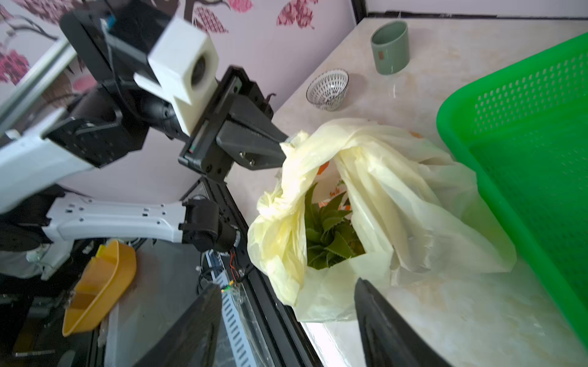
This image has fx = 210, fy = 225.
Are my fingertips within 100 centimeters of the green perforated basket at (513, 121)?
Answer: Yes
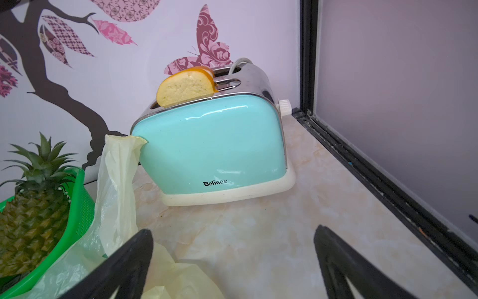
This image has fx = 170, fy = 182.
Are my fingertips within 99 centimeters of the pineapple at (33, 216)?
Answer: Yes
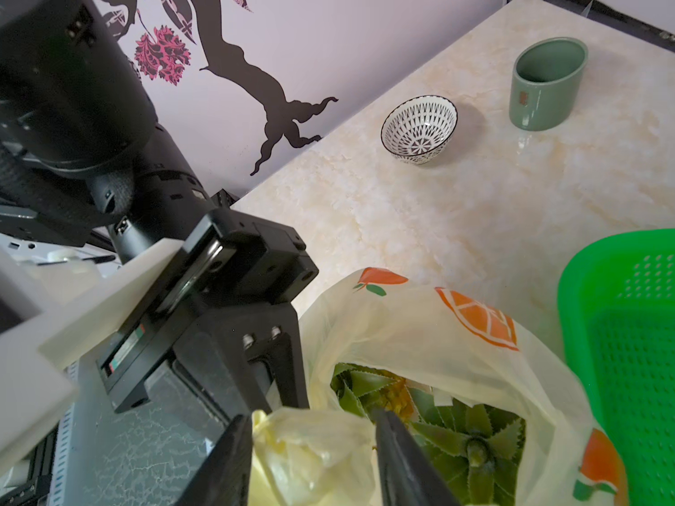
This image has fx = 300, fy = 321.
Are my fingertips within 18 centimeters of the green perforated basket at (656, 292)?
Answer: No
